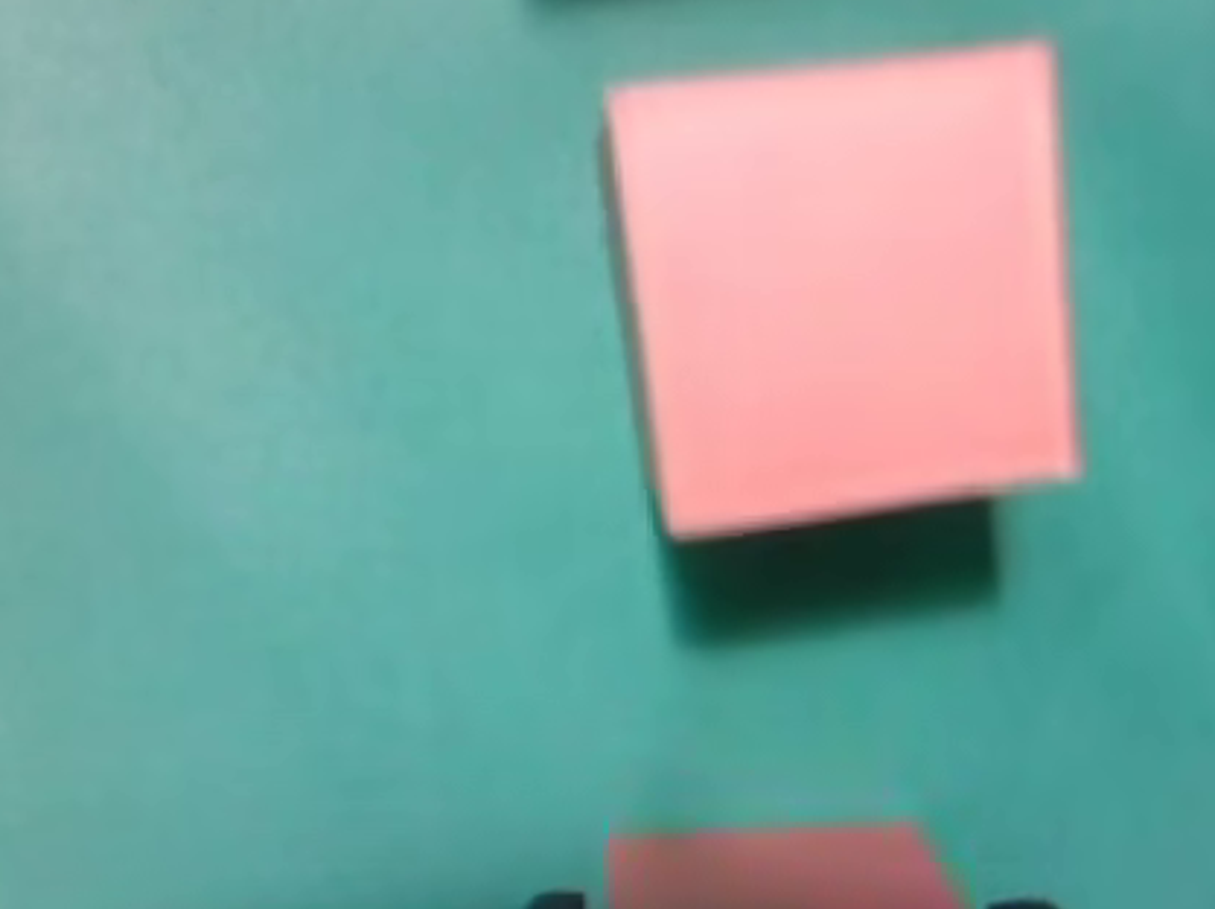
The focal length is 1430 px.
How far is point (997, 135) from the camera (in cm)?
9.6
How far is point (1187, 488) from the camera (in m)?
0.136
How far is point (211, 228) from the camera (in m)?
0.117
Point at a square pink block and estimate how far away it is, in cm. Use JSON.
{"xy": [837, 228], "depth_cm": 9.6}
